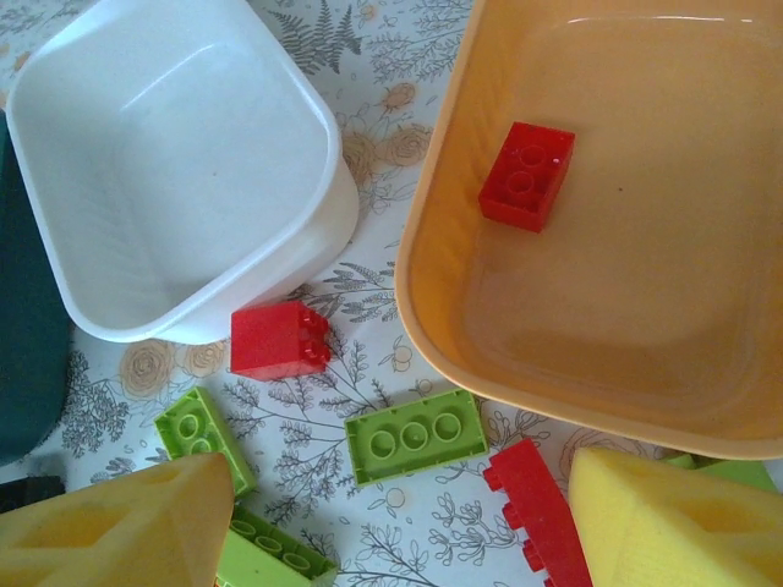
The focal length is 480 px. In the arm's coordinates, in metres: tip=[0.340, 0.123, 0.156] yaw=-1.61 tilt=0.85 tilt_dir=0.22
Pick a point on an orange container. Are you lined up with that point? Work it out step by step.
Orange container: pixel (629, 321)
Where the gripper would land if lowered vertically: (484, 476)
Gap right in the image ≈ 0.073 m
Gap up in the image ≈ 0.066 m
Image right, in the arm's axes = (cos(yaw), sin(yaw)) = (cos(-1.61), sin(-1.61)) = (-0.039, -0.999)
Image up, in the arm's axes = (-sin(yaw), cos(yaw)) = (0.999, -0.039)
Move = gap right × image right + gap up × image up = 0.073 × (-0.039, -0.999) + 0.066 × (0.999, -0.039) = (0.063, -0.076) m
New position = tip + move = (0.340, 0.123) + (0.063, -0.076) = (0.403, 0.047) m
Distance to move = √(0.063² + (-0.076)²) = 0.099 m
Lined up (within 0.02 m)? 0.099 ≥ 0.02, so no
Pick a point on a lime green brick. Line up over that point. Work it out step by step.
Lime green brick: pixel (436, 431)
Where the gripper would land if lowered vertically: (484, 476)
Gap right in the image ≈ -0.019 m
Gap up in the image ≈ 0.020 m
Image right, in the arm's axes = (cos(yaw), sin(yaw)) = (cos(-1.61), sin(-1.61)) = (-0.039, -0.999)
Image up, in the arm's axes = (-sin(yaw), cos(yaw)) = (0.999, -0.039)
Move = gap right × image right + gap up × image up = -0.019 × (-0.039, -0.999) + 0.020 × (0.999, -0.039) = (0.021, 0.018) m
New position = tip + move = (0.340, 0.123) + (0.021, 0.018) = (0.361, 0.141) m
Distance to move = √(0.021² + 0.018²) = 0.028 m
Lined up before the move (within 0.02 m)? 0.028 ≥ 0.02, so no
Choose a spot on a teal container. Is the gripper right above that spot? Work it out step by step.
Teal container: pixel (33, 318)
Where the gripper would land if lowered vertically: (484, 476)
Gap right in the image ≈ -0.251 m
Gap up in the image ≈ 0.090 m
Image right, in the arm's axes = (cos(yaw), sin(yaw)) = (cos(-1.61), sin(-1.61)) = (-0.039, -0.999)
Image up, in the arm's axes = (-sin(yaw), cos(yaw)) = (0.999, -0.039)
Move = gap right × image right + gap up × image up = -0.251 × (-0.039, -0.999) + 0.090 × (0.999, -0.039) = (0.100, 0.247) m
New position = tip + move = (0.340, 0.123) + (0.100, 0.247) = (0.440, 0.370) m
Distance to move = √(0.100² + 0.247²) = 0.266 m
Lined up (within 0.02 m)? 0.266 ≥ 0.02, so no
